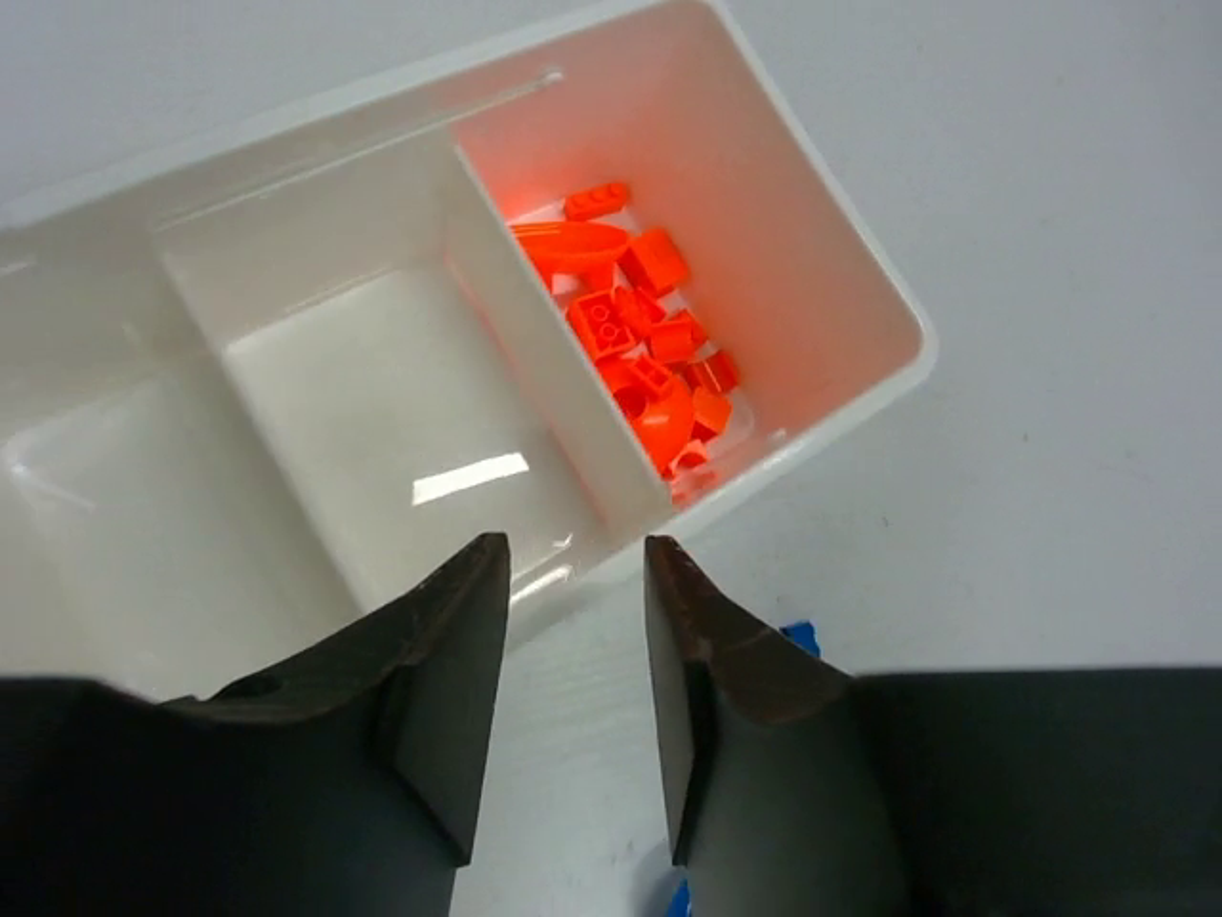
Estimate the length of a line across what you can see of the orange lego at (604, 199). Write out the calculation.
Real size ~ 2.7 cm
Endpoints: (563, 211), (628, 193)
Apparent size = sqrt((628 - 563)**2 + (211 - 193)**2) = 67 px
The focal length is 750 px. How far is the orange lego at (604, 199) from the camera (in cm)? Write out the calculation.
Distance = focal length * real size / apparent size = 750 * 2.7 / 67 = 30.2 cm
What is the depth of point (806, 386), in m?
0.269
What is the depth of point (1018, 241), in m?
0.371
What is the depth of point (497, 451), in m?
0.273
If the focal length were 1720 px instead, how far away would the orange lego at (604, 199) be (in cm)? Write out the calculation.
Distance = focal length * real size / apparent size = 1720 * 2.7 / 67 = 69.3 cm
